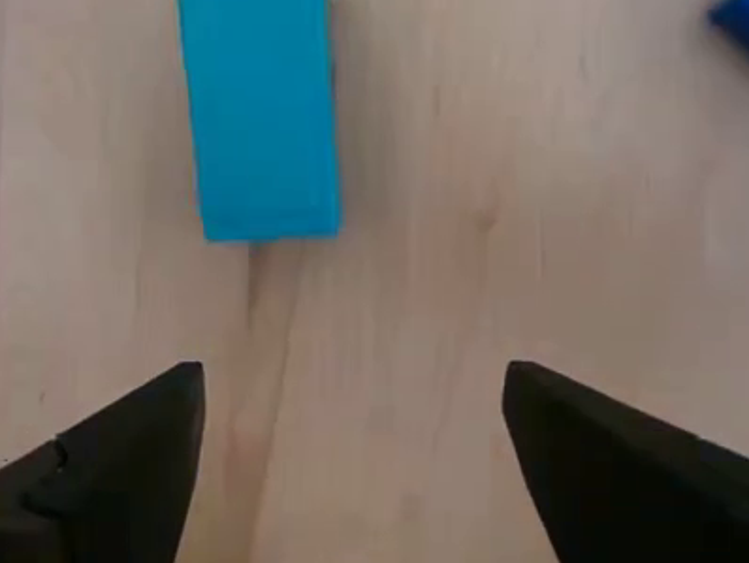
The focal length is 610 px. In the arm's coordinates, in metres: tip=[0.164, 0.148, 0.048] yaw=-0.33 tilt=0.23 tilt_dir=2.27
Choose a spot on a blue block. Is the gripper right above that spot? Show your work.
Blue block: pixel (253, 14)
Spot straight below the gripper: (387, 300)
Gap right in the picture ~ -0.030 m
Gap up in the picture ~ 0.069 m
Picture right, in the arm's axes = (cos(yaw), sin(yaw)) = (cos(-0.33), sin(-0.33)) = (0.946, -0.324)
Picture up, in the arm's axes = (-sin(yaw), cos(yaw)) = (0.324, 0.946)
Move = gap right * picture right + gap up * picture up = -0.030 * (0.946, -0.324) + 0.069 * (0.324, 0.946) = (-0.006, 0.075) m
Target = tip + move = (0.164, 0.148) + (-0.006, 0.075) = (0.158, 0.223) m
Length of the move = sqrt((-0.006)**2 + 0.075**2) = 0.075 m
Lined up (within 0.02 m)? 0.075 >= 0.02, so no
